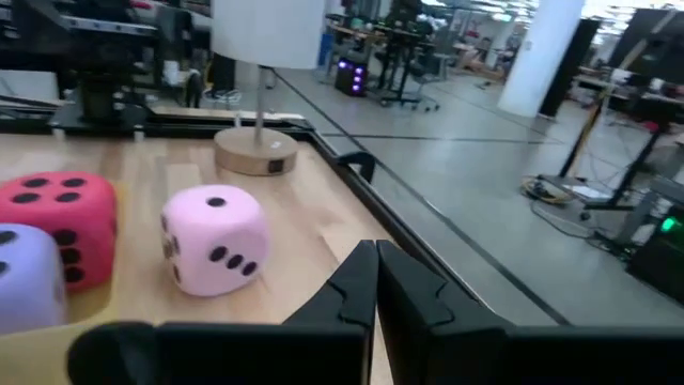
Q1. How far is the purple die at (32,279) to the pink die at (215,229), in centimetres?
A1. About 11.6 cm.

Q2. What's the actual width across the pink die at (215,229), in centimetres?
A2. About 9.0 cm.

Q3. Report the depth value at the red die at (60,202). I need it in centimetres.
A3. About 27.3 cm.

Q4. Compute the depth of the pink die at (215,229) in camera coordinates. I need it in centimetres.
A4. About 28.7 cm.

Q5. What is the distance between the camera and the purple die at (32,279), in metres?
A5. About 0.210 m.

